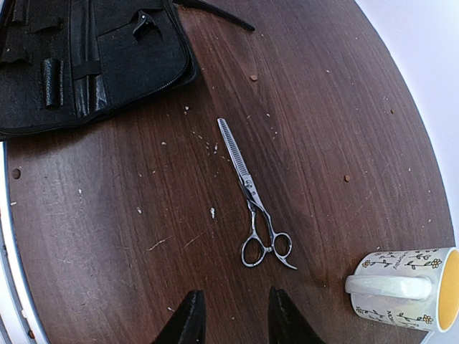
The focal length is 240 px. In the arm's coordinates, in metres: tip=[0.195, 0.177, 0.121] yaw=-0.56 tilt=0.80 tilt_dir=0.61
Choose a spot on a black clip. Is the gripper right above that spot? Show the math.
Black clip: pixel (145, 23)
Going straight down, the gripper lands at: (188, 272)
Error right in the image ≈ -0.063 m
Error up in the image ≈ 0.219 m
Image right, in the arm's axes = (cos(yaw), sin(yaw)) = (cos(-0.56), sin(-0.56)) = (0.847, -0.531)
Image up, in the arm's axes = (-sin(yaw), cos(yaw)) = (0.531, 0.847)
Move = error right × image right + error up × image up = -0.063 × (0.847, -0.531) + 0.219 × (0.531, 0.847) = (0.063, 0.219) m
Goal = tip + move = (0.195, 0.177) + (0.063, 0.219) = (0.258, 0.396) m
Length of the move = √(0.063² + 0.219²) = 0.228 m
Lined up (within 0.02 m)? 0.228 ≥ 0.02, so no
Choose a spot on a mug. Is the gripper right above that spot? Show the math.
Mug: pixel (402, 288)
Going straight down, the gripper lands at: (188, 272)
Error right in the image ≈ 0.152 m
Error up in the image ≈ -0.025 m
Image right, in the arm's axes = (cos(yaw), sin(yaw)) = (cos(-0.56), sin(-0.56)) = (0.847, -0.531)
Image up, in the arm's axes = (-sin(yaw), cos(yaw)) = (0.531, 0.847)
Move = error right × image right + error up × image up = 0.152 × (0.847, -0.531) + (-0.025) × (0.531, 0.847) = (0.115, -0.102) m
Goal = tip + move = (0.195, 0.177) + (0.115, -0.102) = (0.310, 0.075) m
Length of the move = √(0.115² + (-0.102)²) = 0.154 m
Lined up (within 0.02 m)? 0.154 ≥ 0.02, so no
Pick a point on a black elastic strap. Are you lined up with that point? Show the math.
Black elastic strap: pixel (209, 10)
Going straight down, the gripper lands at: (188, 272)
Error right in the image ≈ 0.007 m
Error up in the image ≈ 0.311 m
Image right, in the arm's axes = (cos(yaw), sin(yaw)) = (cos(-0.56), sin(-0.56)) = (0.847, -0.531)
Image up, in the arm's axes = (-sin(yaw), cos(yaw)) = (0.531, 0.847)
Move = error right × image right + error up × image up = 0.007 × (0.847, -0.531) + 0.311 × (0.531, 0.847) = (0.171, 0.260) m
Goal = tip + move = (0.195, 0.177) + (0.171, 0.260) = (0.366, 0.437) m
Length of the move = √(0.171² + 0.260²) = 0.311 m
Lined up (within 0.02 m)? 0.311 ≥ 0.02, so no
